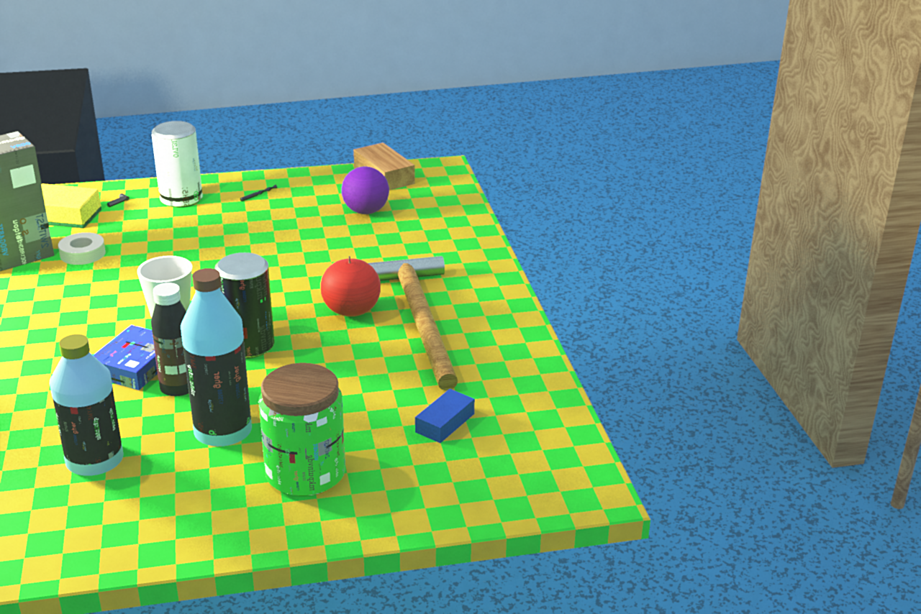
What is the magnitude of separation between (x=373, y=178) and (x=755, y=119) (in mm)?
2871

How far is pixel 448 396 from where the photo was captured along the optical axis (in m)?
1.439

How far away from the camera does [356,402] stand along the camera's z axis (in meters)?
1.466

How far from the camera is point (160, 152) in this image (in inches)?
73.27

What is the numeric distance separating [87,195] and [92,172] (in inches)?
61.09

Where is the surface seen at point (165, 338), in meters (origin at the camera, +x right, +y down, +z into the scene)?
(-0.348, 0.037, 1.428)

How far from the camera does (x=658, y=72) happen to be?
4819 mm

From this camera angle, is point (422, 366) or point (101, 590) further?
point (422, 366)

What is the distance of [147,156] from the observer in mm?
4063

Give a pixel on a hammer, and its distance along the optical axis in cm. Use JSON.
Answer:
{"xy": [422, 310], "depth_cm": 160.3}

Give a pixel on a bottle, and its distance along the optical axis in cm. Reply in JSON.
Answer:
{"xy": [169, 339], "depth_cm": 142.9}

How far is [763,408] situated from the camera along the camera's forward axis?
2.873 metres

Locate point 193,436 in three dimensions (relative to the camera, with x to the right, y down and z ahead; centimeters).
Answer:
(-30.8, 15.0, 140.3)

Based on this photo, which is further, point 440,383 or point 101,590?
point 440,383

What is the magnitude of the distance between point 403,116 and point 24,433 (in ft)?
10.248

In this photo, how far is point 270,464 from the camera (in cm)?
130.3

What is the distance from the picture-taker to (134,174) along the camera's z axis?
12.928 ft

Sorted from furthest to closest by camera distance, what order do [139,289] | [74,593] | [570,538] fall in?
[139,289] > [570,538] > [74,593]

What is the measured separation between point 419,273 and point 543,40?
3111mm
